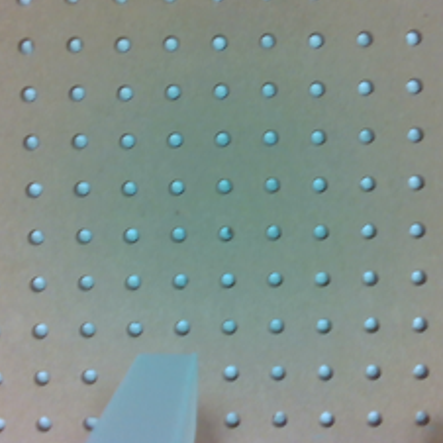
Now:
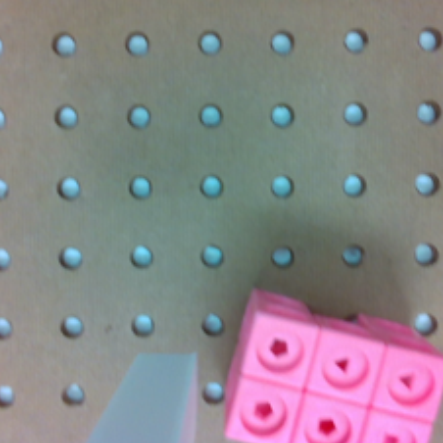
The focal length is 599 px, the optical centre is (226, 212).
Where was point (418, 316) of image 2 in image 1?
out of view
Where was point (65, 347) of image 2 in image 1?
out of view
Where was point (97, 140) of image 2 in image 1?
[16, 360]
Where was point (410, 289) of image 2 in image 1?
out of view
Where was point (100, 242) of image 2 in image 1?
[19, 428]
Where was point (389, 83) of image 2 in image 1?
[211, 319]
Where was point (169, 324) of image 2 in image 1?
out of view
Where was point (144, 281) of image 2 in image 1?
out of view
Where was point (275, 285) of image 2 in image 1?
out of view
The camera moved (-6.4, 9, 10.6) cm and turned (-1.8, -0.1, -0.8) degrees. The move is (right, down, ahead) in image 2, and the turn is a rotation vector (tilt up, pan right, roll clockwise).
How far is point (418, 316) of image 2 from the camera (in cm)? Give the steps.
In image 1: out of view, so can't triangulate
Estimated depth ≈ 21.4 cm
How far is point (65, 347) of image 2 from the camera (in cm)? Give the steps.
In image 1: out of view, so can't triangulate
Estimated depth ≈ 21.5 cm
